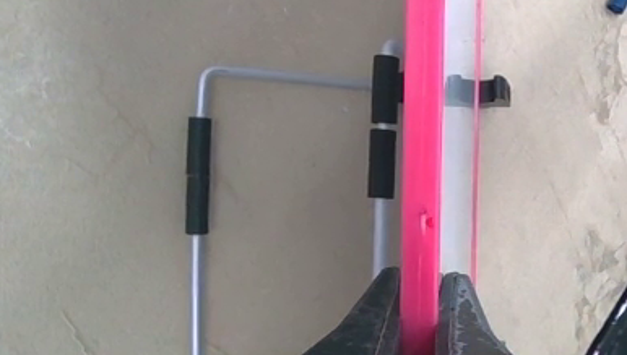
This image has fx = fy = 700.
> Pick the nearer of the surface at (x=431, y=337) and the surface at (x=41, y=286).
the surface at (x=431, y=337)
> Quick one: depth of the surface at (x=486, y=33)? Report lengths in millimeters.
401 mm
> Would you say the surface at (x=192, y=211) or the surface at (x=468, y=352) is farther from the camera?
the surface at (x=192, y=211)
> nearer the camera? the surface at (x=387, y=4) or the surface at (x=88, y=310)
the surface at (x=88, y=310)
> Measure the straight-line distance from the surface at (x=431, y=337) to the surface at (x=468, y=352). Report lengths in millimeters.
15 mm
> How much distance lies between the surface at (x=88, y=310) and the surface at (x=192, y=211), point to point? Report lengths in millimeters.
58 mm
